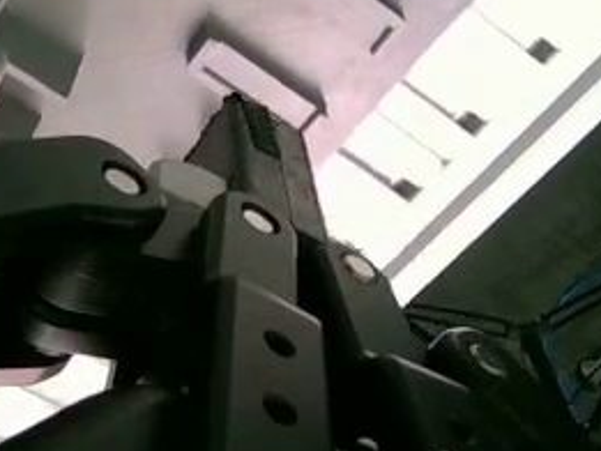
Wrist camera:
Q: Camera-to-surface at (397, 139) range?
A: Around 39.2 cm.
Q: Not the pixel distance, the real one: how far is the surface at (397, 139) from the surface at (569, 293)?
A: It comes to 112.1 cm.
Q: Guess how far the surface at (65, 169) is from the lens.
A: I'd estimate 10.9 cm.
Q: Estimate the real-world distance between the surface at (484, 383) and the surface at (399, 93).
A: 27.2 cm or so.
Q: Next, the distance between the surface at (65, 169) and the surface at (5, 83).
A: The distance is about 26.4 cm.
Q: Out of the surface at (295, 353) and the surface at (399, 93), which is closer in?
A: The closer one is the surface at (295, 353).
